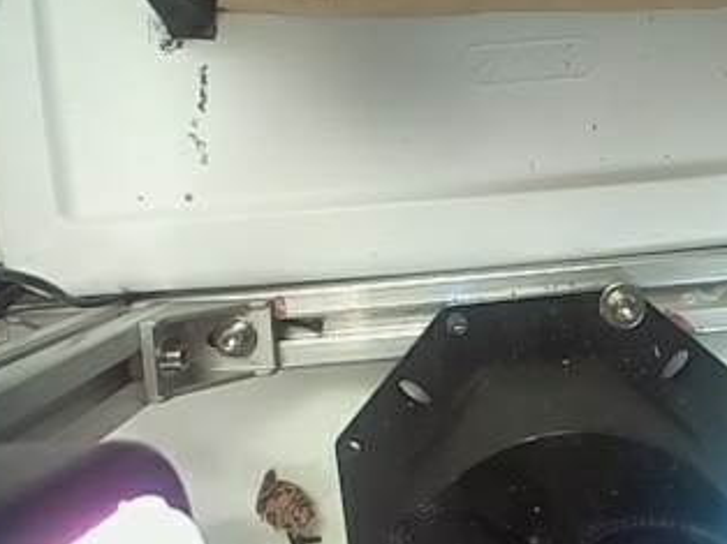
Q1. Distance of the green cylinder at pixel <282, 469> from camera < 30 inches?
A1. green cylinder not found

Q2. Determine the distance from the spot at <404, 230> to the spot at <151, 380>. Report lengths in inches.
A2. 4.2 inches

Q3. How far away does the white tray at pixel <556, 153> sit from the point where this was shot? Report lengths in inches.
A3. 11.2 inches

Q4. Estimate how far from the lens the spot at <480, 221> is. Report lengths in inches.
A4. 11.5 inches

